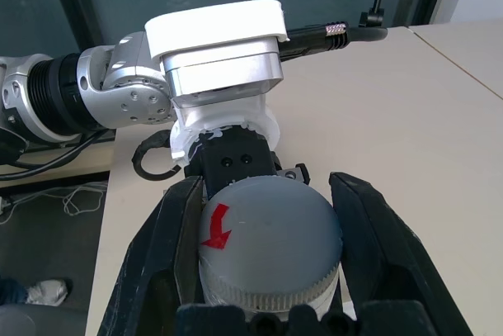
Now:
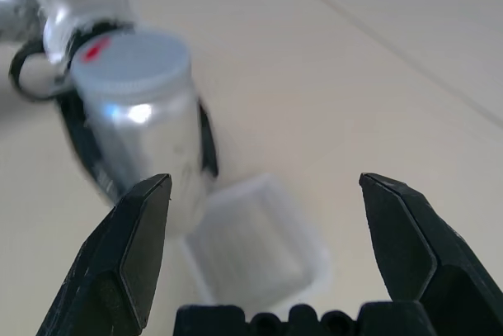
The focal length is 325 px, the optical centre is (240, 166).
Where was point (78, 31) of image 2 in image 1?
[204, 136]
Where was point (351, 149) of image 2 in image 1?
[492, 267]
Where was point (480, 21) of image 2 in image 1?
out of view
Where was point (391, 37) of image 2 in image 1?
out of view
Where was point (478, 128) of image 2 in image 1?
out of view
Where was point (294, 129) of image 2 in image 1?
[415, 224]
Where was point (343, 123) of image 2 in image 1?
[481, 226]
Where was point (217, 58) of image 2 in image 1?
[330, 121]
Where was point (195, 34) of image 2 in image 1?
[309, 91]
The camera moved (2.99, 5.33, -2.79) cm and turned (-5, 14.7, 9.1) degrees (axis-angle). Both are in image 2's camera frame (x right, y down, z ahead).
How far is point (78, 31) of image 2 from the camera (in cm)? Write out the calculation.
Match in image 1: (204, 136)
Lens distortion: small
Corrected for the turn = (204, 136) rotated by (5, -14.7, -9.1) degrees = (107, 118)
Disparity in y = 118 - 31 = 87 px
Pixels from centre = 118 - 166 = -48 px
Depth = (focal length · move down - pixels from centre · move ahead) / disparity = (325 · 5.33 - (-48) · (-2.79)) / 87 = (1732.25 - 133.92) / 87 = 1598.33 / 87 = 18.4 cm
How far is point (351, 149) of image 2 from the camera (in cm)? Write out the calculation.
Match in image 1: (492, 267)
Lens distortion: too large to triangulate
Depth ≈ 38.5 cm
